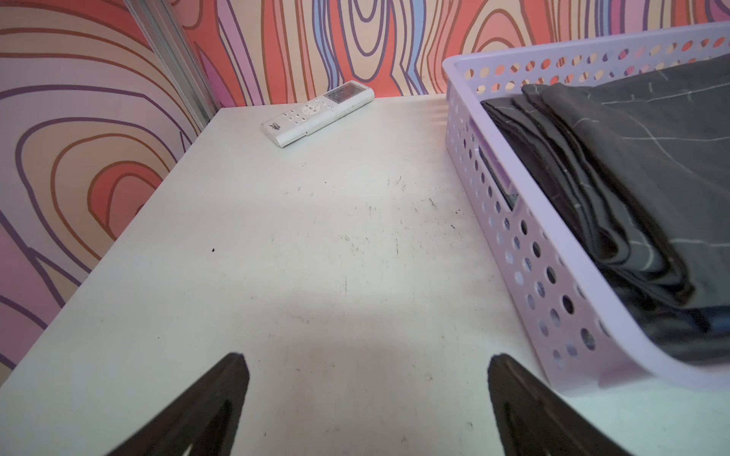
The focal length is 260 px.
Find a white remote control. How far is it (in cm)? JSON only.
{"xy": [292, 125], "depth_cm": 32.5}
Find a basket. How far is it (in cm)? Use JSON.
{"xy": [594, 350], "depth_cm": 10.7}
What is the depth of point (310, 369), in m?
0.16
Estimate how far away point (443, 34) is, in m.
0.35
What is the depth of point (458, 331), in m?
0.17
